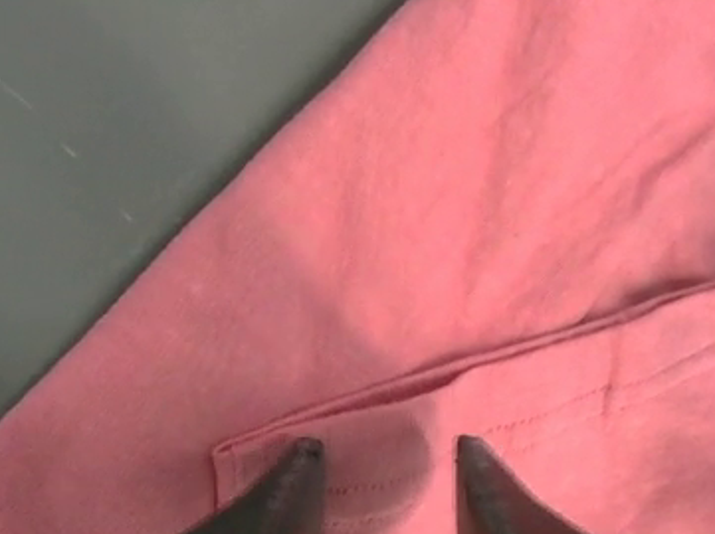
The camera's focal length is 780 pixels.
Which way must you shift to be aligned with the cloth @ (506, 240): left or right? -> Right
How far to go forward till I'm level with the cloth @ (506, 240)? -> 5 cm
